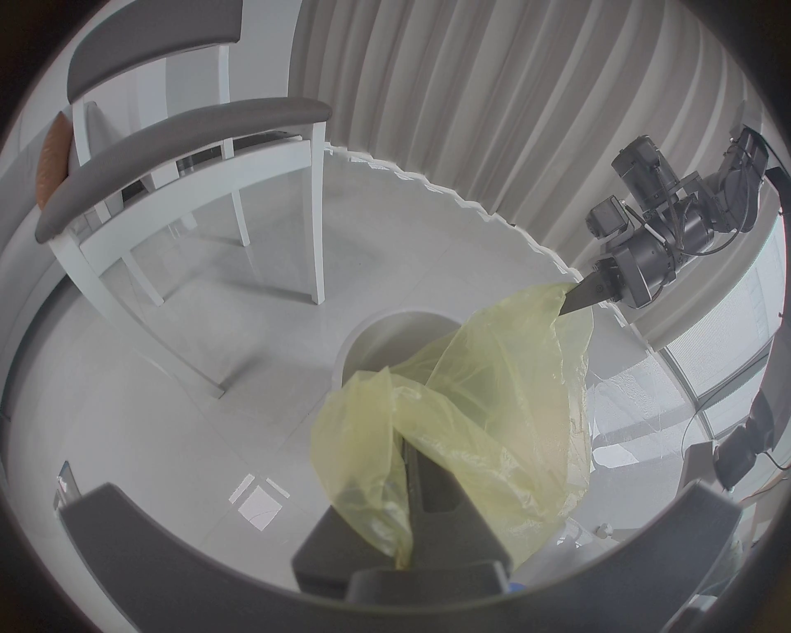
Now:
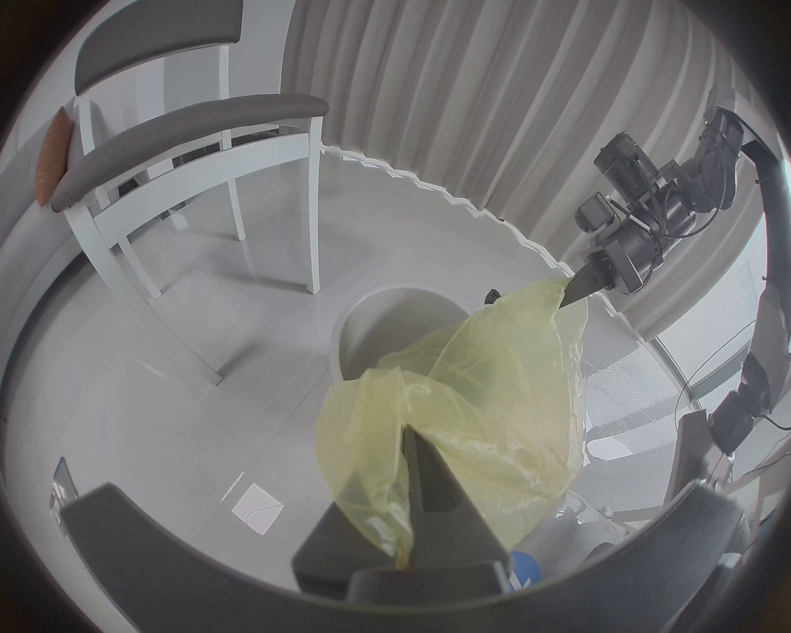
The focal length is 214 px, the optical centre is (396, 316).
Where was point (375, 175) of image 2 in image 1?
[384, 177]
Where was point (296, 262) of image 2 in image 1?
[302, 270]
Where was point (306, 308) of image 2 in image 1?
[311, 320]
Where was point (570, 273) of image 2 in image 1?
[579, 279]
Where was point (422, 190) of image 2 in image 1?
[432, 193]
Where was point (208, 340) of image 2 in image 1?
[211, 351]
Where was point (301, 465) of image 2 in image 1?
[304, 482]
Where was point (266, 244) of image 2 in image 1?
[271, 251]
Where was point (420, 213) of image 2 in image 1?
[430, 218]
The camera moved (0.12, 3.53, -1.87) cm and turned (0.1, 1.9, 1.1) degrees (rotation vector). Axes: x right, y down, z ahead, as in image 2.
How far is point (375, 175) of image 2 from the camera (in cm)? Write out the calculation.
In image 1: (384, 177)
Lens distortion: too large to triangulate
Estimated depth ≈ 122.4 cm
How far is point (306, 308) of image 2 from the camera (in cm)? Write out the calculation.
In image 1: (311, 320)
Lens distortion: small
With the camera's turn undone = (311, 320) rotated by (-0.1, -1.9, -1.1) degrees = (303, 322)
Shift in y = 322 − 308 = 14 px
Pixels from centre = 322 − 316 = 6 px
Depth = (focal length × move down − pixels from centre × move ahead) / shift = (214 × 3.53 − 6 × (-1.87)) / 14 = (755.42 − (-11.22)) / 14 = 766.64 / 14 = 54.8 cm
